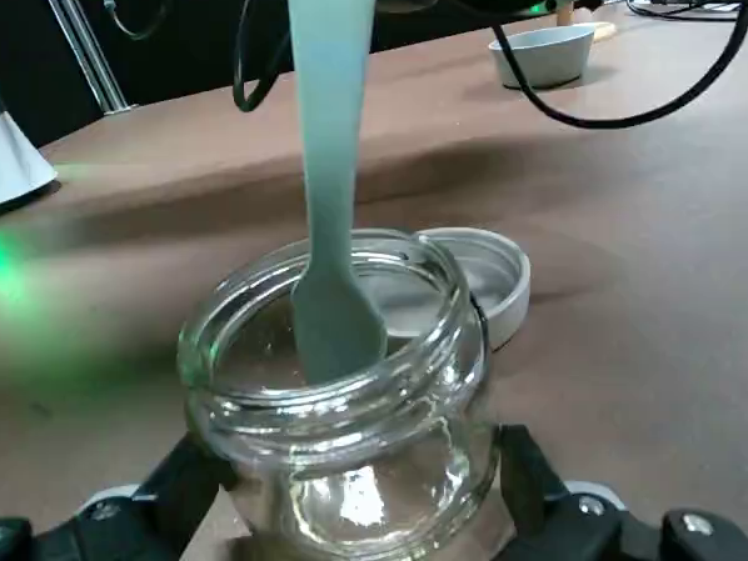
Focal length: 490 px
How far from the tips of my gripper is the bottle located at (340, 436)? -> 0.048 m
